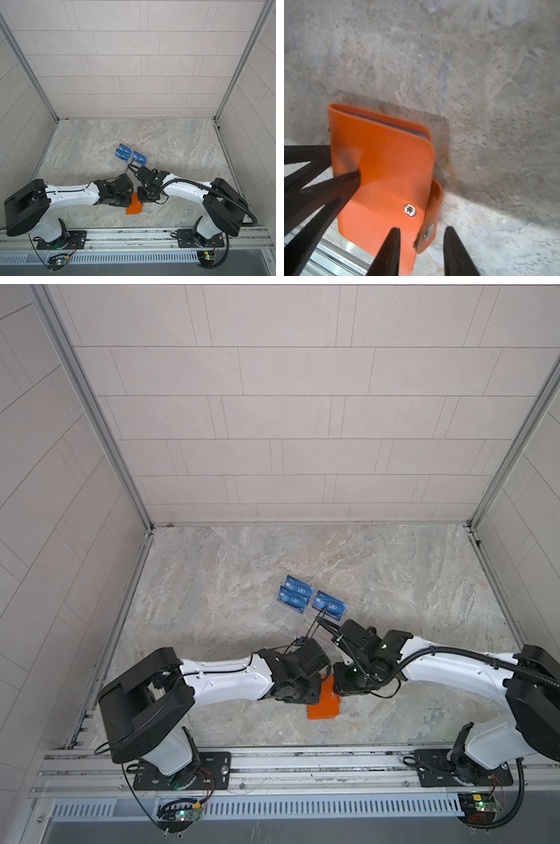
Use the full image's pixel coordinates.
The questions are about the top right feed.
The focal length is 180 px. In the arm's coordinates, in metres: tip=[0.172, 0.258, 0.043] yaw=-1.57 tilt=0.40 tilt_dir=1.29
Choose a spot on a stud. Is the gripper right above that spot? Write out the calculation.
Stud: at (410, 210)
Spot straight below the gripper: (425, 219)
Offset right in the picture ≈ -0.011 m
Offset up in the picture ≈ 0.002 m
Picture right, in the arm's axes = (cos(yaw), sin(yaw)) = (cos(-1.57), sin(-1.57)) = (0.001, -1.000)
Picture up, in the arm's axes = (-sin(yaw), cos(yaw)) = (1.000, 0.001)
Move = offset right * picture right + offset up * picture up = -0.011 * (0.001, -1.000) + 0.002 * (1.000, 0.001) = (0.002, 0.011) m
Goal = tip + move = (0.172, 0.258) + (0.002, 0.011) = (0.174, 0.269) m
Length of the move = sqrt(0.002^2 + 0.011^2) = 0.011 m
Lined up (within 0.02 m)? 0.011 < 0.02, so yes
